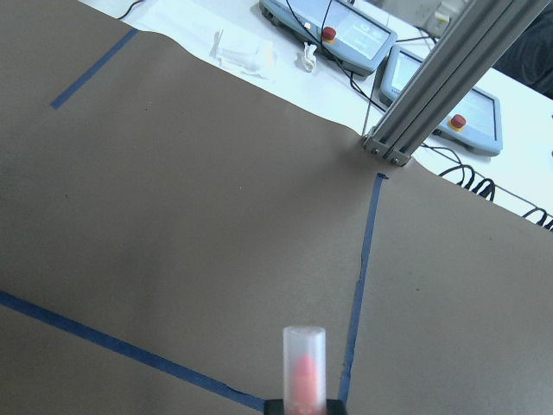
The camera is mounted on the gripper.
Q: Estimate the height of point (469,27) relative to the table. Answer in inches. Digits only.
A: 8.3
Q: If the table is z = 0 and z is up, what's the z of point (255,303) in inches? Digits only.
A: 0.0
